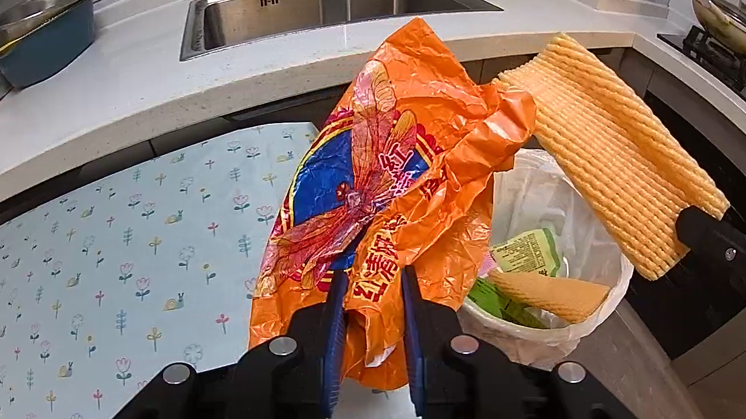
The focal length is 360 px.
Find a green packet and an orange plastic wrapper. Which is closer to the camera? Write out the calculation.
Green packet: pixel (533, 250), depth ≈ 41.2 cm
Orange plastic wrapper: pixel (392, 187), depth ≈ 12.7 cm
Depths: 12.7 < 41.2
Closer to the camera: orange plastic wrapper
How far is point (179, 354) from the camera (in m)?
0.219
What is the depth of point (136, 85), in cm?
39.0
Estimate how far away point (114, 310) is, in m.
0.239
